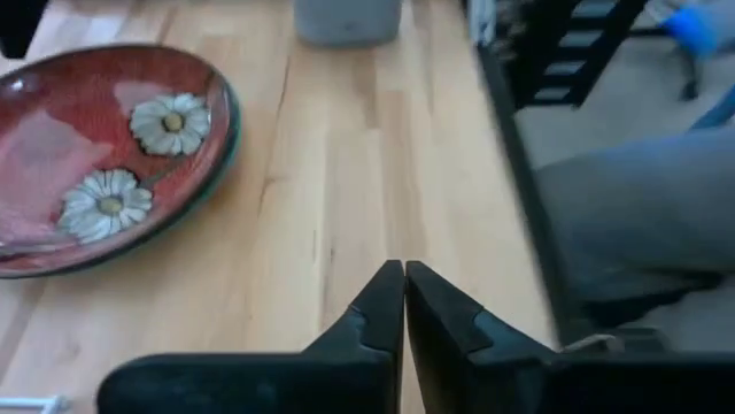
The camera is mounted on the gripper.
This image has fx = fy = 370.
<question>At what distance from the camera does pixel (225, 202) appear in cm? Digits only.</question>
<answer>26.9</answer>
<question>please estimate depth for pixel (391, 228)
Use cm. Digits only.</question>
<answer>26.0</answer>
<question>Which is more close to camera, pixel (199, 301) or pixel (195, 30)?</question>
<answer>pixel (199, 301)</answer>
